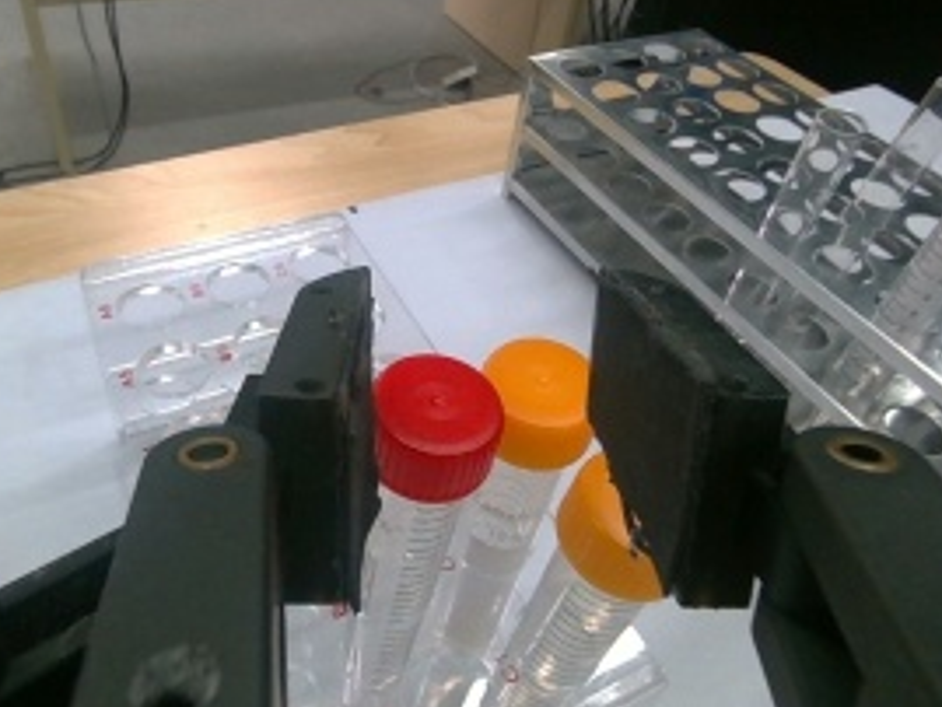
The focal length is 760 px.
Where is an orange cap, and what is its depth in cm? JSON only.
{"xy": [537, 369], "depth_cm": 12.6}
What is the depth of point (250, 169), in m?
0.413
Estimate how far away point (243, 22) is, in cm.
213.4
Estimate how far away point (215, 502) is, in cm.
6.4
